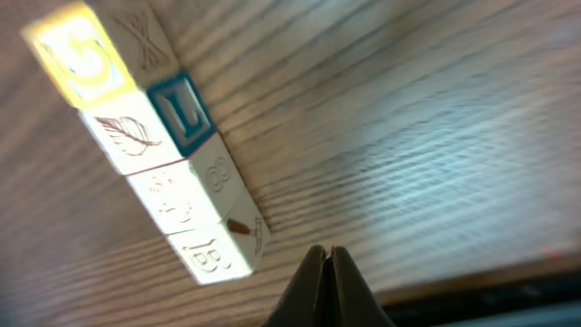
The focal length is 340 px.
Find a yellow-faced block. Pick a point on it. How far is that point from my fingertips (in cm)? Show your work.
Where the fingertips would meet: at (326, 264), depth ≈ 9.5 cm
Yellow-faced block: at (101, 48), depth ≈ 11.1 cm
Forward = object depth - fingertip depth = 11.1 - 9.5 = 1.6 cm
Right of the fingertips ≈ -7.5 cm
Down from the fingertips ≈ -6.6 cm
Total distance = √(forward² + right² + down²) = √(1.6² + (-7.5)² + (-6.6)²) = 10.1 cm
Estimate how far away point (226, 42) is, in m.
0.14
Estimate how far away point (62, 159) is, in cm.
17.6
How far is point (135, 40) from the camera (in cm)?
12.0
